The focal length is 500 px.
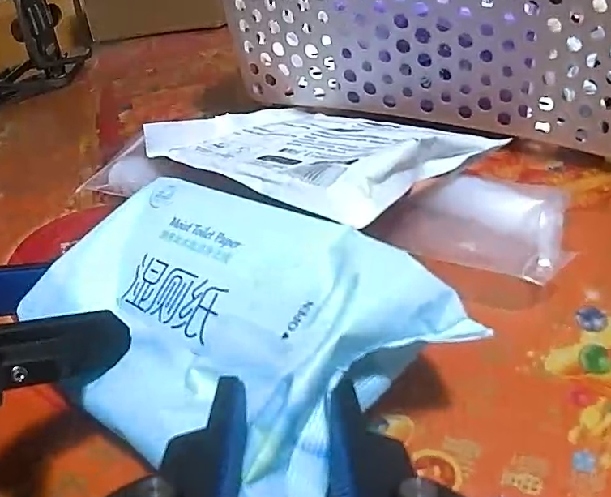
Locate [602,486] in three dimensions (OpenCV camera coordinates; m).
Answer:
(0.090, 0.070, 0.117)

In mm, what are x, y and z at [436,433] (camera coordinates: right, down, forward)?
(40, 56, 141)

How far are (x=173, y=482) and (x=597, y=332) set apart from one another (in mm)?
158

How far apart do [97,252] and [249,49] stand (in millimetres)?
192

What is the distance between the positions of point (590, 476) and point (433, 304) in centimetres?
7.4

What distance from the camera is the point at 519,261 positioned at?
0.18 meters

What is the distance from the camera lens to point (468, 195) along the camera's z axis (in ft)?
0.66

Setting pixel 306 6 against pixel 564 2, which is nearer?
pixel 564 2

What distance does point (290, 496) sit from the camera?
11.3 cm

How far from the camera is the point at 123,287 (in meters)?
0.16

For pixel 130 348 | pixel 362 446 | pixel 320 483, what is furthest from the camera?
pixel 130 348

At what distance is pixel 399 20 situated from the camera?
0.24m

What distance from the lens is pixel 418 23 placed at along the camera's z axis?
0.24 m

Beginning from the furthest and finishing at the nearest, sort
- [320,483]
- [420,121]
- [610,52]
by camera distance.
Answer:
[420,121] > [610,52] > [320,483]

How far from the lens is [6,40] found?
586 mm

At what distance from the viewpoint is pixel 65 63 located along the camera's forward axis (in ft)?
1.60

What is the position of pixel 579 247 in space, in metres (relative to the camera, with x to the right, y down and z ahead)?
(0.123, -0.001, 0.200)

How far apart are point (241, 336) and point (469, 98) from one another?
0.20 meters

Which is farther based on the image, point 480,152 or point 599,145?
point 599,145

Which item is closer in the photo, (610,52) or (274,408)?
(274,408)

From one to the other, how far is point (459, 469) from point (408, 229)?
10.6 cm

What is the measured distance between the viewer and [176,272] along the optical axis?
0.502 feet

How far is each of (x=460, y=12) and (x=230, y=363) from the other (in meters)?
0.20
